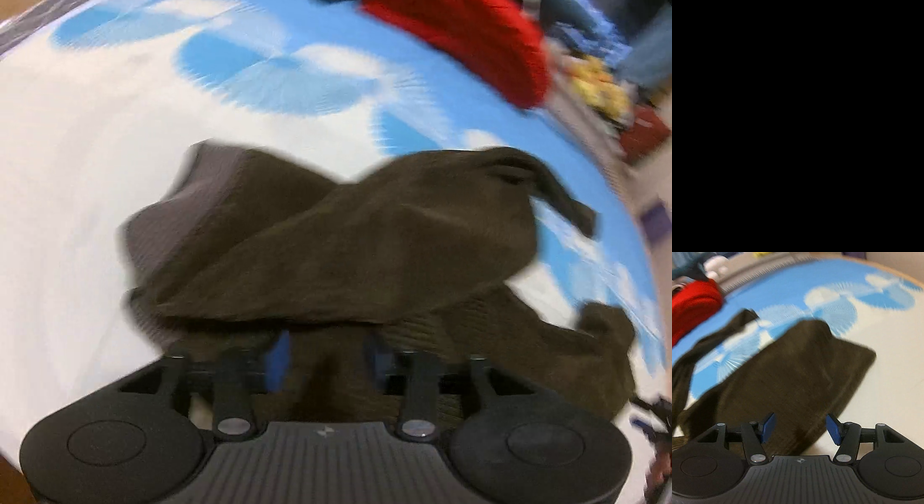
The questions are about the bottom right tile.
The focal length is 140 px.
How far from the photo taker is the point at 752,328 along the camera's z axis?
0.429 metres

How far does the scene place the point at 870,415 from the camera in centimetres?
20.3

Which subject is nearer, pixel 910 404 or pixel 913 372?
pixel 910 404

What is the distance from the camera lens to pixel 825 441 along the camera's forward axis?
0.657ft

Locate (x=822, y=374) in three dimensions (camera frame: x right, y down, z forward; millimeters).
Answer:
(44, -6, 255)

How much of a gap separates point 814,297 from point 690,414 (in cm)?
49.9

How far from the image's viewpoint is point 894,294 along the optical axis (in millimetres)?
376

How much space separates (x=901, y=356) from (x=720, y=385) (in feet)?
1.315

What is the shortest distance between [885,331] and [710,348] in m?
0.525

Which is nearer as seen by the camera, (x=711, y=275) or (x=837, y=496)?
(x=837, y=496)

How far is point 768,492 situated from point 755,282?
3.442ft

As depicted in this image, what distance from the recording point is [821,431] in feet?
0.685

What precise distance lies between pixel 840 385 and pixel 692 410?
0.898 feet

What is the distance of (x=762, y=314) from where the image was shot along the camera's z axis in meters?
0.471

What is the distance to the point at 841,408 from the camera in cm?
22.1

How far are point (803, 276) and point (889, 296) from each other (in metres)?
0.461

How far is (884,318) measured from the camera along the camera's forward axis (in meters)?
0.317

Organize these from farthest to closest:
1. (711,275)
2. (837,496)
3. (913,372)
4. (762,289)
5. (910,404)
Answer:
(711,275), (762,289), (913,372), (910,404), (837,496)

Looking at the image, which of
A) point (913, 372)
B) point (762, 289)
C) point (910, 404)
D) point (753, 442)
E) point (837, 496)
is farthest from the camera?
point (762, 289)

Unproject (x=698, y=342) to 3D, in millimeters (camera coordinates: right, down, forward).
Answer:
(-345, -126, 409)

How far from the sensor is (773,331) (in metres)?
0.386

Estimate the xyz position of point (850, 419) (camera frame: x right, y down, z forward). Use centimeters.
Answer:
(8.1, 6.4, 20.9)

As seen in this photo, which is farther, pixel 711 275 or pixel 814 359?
pixel 711 275
